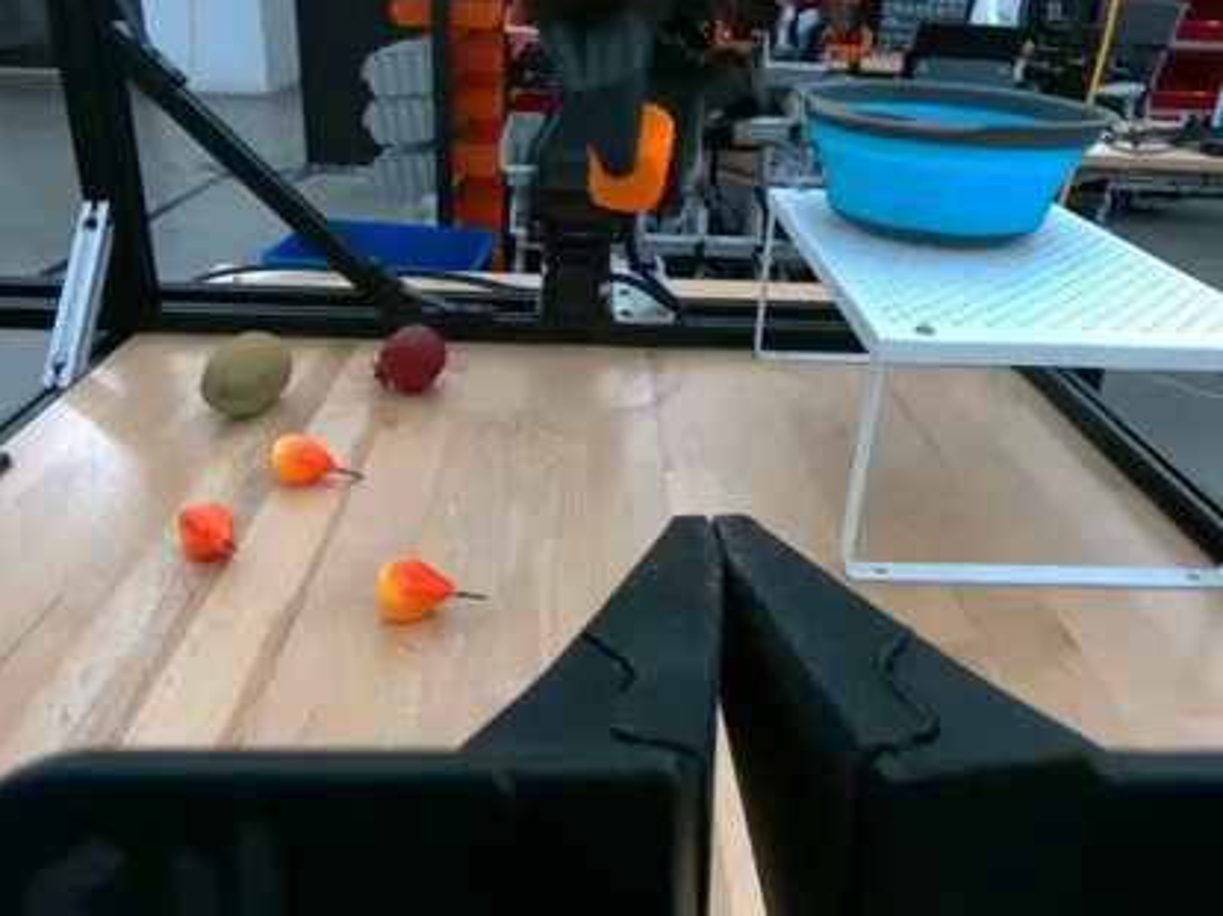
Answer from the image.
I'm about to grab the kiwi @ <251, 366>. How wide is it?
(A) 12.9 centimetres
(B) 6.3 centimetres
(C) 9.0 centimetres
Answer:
B
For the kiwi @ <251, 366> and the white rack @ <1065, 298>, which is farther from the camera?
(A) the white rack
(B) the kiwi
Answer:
B
